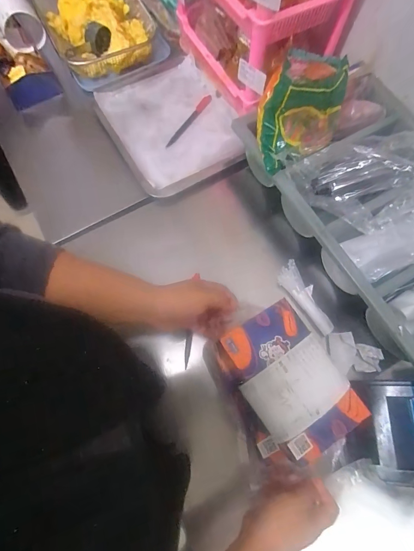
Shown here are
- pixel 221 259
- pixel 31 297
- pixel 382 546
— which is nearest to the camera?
pixel 31 297

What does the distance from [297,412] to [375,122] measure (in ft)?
1.581

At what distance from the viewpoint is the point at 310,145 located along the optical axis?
512 mm

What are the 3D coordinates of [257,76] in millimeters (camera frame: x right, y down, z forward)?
(84, -333, 531)

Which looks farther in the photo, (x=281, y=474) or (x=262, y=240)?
(x=262, y=240)

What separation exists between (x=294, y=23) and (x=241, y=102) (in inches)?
5.53

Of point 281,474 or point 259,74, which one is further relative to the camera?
point 259,74

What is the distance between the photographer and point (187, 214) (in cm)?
61.2

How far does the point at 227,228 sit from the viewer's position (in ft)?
2.036

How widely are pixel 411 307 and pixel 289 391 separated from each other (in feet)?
0.785

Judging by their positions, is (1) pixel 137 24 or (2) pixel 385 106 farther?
(1) pixel 137 24

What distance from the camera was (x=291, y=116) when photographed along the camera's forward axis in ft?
1.588

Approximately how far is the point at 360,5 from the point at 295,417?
0.654 metres

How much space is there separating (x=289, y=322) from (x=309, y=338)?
0.032m

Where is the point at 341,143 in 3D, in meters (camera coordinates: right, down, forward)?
(0.222, -0.217, 0.521)

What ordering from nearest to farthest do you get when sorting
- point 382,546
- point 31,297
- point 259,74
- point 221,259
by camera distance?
1. point 31,297
2. point 382,546
3. point 259,74
4. point 221,259

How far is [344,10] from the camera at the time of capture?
1.710ft

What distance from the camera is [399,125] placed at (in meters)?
0.533

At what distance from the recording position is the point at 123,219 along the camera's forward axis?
0.566 metres

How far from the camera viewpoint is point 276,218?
591mm

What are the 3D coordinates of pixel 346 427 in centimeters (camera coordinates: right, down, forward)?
(16.7, 18.2, 37.2)

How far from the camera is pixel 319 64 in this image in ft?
1.486

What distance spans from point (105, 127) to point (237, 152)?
0.282m
